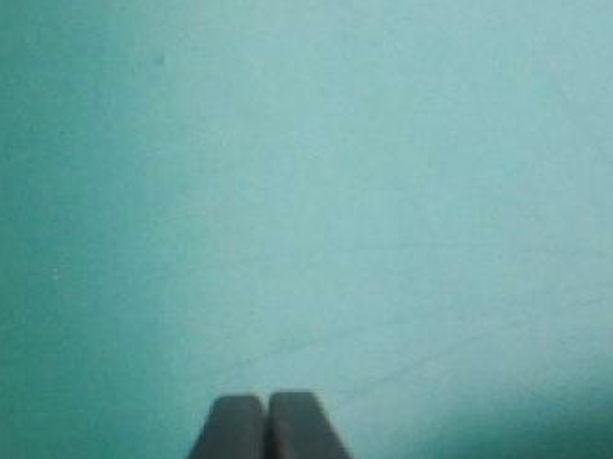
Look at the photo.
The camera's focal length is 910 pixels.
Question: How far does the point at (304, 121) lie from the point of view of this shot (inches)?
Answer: Roughly 11.7 in.

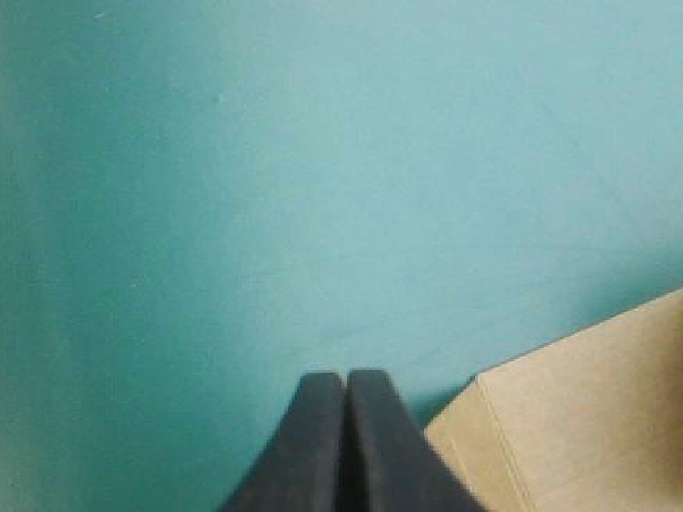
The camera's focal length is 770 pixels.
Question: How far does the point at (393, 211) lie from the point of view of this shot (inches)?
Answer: Roughly 11.7 in.

